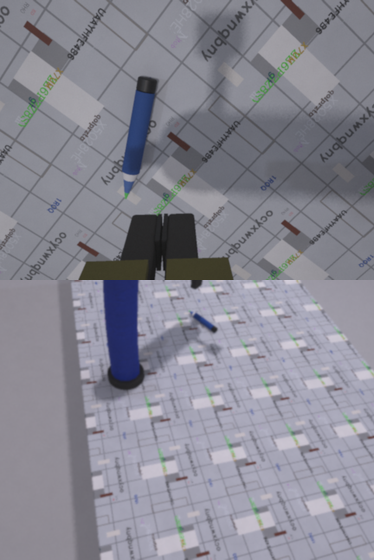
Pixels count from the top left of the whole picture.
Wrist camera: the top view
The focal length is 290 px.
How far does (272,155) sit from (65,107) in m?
0.197

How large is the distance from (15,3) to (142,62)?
0.110 metres

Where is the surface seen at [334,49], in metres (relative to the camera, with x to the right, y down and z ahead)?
(0.128, -0.079, 0.252)

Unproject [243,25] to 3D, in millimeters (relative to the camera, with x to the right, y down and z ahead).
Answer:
(47, -97, 243)

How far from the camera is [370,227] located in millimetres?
306

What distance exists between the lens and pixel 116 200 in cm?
28.5

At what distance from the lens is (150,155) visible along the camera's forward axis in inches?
10.74

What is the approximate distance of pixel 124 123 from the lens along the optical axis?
0.863 feet

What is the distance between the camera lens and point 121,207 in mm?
287

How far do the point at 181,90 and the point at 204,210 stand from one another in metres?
0.123

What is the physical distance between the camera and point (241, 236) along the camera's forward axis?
303mm

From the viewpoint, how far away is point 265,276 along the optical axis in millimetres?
319

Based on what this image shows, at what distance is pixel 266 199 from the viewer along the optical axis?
0.291m

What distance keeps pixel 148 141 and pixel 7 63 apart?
0.450 ft
